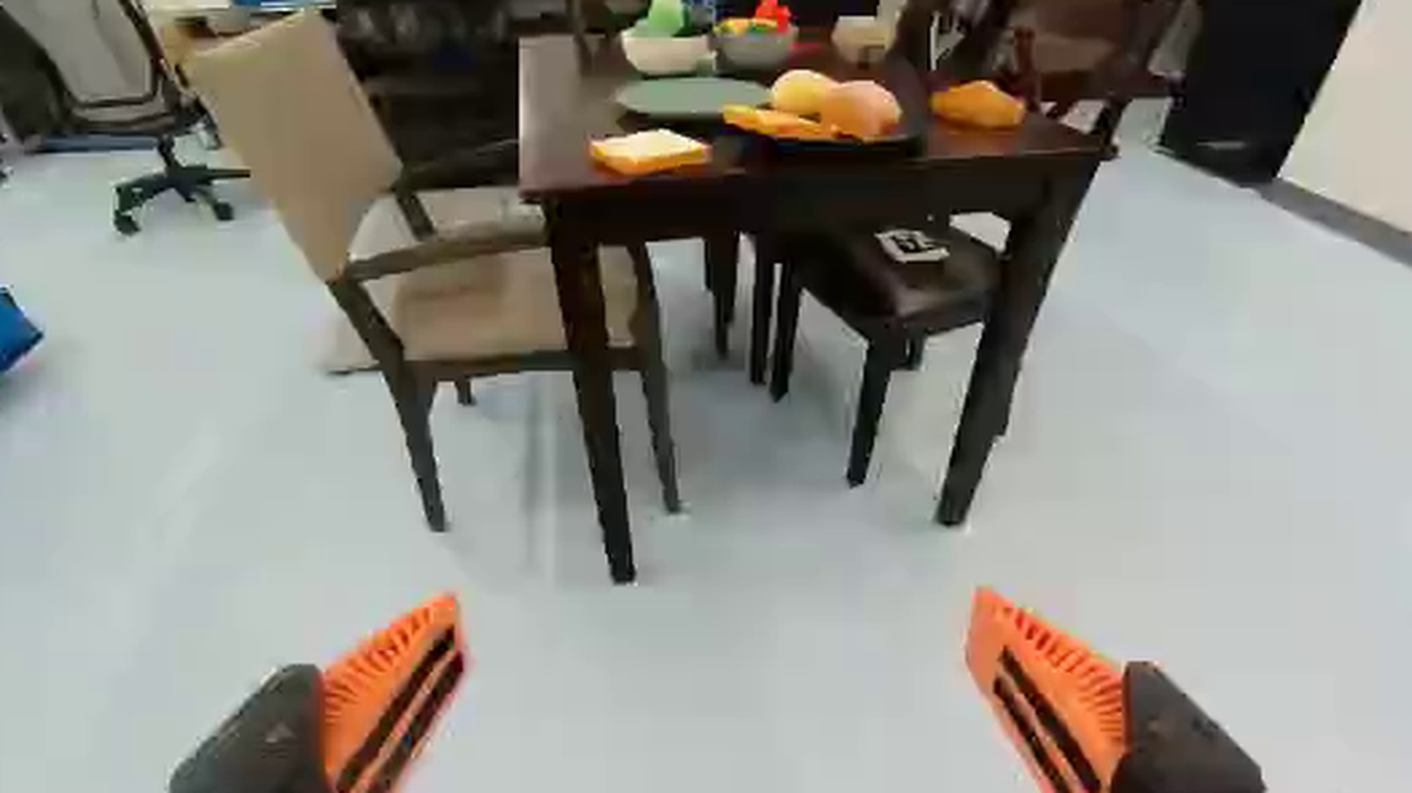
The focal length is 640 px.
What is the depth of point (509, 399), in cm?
165.2
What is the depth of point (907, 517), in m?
1.350
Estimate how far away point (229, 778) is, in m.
0.107
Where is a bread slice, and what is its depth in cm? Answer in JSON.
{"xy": [646, 154], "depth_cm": 76.9}
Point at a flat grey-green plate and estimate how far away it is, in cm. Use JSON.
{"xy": [684, 100], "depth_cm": 100.2}
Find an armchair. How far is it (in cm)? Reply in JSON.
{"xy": [490, 315], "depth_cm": 113.4}
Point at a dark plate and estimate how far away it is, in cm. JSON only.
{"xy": [902, 143], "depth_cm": 83.4}
